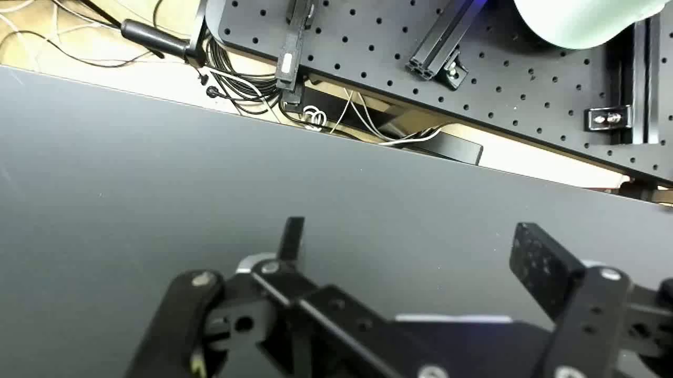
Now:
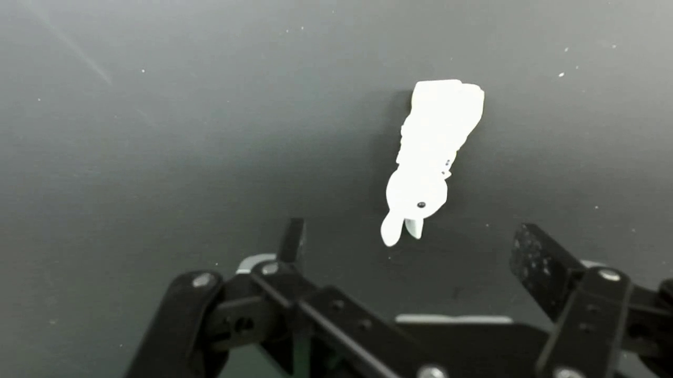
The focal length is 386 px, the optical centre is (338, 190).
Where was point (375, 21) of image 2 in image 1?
hidden
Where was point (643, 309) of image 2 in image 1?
on the gripper
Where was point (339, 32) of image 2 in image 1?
hidden
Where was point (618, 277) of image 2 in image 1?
on the gripper
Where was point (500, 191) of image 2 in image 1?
out of view
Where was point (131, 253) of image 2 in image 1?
out of view
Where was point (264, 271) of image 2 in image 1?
on the gripper
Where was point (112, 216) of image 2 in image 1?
out of view
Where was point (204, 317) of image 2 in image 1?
on the gripper
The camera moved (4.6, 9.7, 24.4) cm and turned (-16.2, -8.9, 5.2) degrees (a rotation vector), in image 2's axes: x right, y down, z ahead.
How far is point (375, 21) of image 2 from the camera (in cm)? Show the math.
Match in image 1: hidden, so can't triangulate
Depth by eye ≈ 21.5 cm
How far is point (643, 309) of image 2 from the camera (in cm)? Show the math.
Match in image 1: it moves with the camera, so can't triangulate
Depth by eye ≈ 11.1 cm
